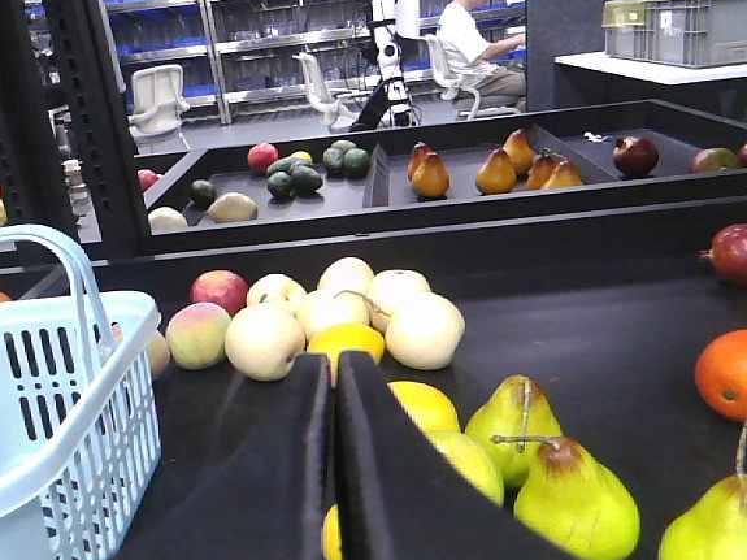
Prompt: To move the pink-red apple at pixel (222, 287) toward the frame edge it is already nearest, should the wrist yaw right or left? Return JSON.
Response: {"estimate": "right"}

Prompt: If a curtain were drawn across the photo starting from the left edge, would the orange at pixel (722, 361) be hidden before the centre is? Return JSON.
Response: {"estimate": "no"}

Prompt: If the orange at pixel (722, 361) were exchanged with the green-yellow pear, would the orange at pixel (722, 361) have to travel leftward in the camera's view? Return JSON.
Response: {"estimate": "yes"}

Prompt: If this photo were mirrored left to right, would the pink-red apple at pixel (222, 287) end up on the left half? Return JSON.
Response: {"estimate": "no"}

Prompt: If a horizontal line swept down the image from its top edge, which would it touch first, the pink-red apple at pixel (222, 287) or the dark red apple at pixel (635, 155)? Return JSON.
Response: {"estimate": "the dark red apple"}

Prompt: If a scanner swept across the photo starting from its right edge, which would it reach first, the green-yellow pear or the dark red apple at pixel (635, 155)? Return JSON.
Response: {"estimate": "the dark red apple"}

